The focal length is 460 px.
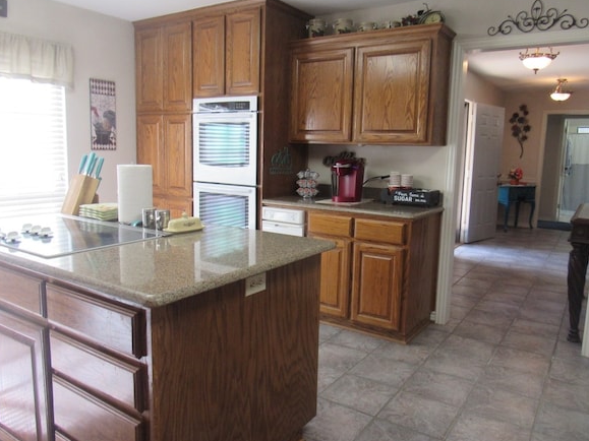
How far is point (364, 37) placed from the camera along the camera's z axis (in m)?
3.27

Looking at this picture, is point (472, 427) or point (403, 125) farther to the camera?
point (403, 125)

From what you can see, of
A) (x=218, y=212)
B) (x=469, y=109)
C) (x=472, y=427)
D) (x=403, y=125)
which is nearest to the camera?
(x=472, y=427)

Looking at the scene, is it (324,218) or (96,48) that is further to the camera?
(96,48)

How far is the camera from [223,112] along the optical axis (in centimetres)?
368

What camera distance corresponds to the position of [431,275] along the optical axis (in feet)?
11.3

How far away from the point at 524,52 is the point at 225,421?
529 centimetres

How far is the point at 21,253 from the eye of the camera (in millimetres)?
1669

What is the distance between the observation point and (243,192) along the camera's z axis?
3.65 m

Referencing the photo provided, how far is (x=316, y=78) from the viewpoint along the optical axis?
139 inches

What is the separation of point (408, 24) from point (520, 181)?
5663 millimetres

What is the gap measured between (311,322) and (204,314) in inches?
25.5

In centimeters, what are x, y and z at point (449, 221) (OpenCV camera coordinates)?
(113, 0, 339)

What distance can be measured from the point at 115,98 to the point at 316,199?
80.7 inches

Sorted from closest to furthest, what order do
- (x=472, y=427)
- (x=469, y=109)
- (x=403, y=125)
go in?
(x=472, y=427) < (x=403, y=125) < (x=469, y=109)

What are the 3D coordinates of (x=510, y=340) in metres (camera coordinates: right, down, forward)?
(1.50, 0.84, 3.23)

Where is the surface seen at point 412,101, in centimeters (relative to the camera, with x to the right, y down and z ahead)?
(81, -82, 315)

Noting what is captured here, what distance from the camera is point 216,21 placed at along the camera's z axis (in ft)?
12.0

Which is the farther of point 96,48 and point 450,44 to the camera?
point 96,48

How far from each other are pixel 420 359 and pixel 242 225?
5.49 feet

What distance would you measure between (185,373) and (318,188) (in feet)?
8.82

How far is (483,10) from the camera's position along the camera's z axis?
123 inches

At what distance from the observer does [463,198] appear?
254 inches
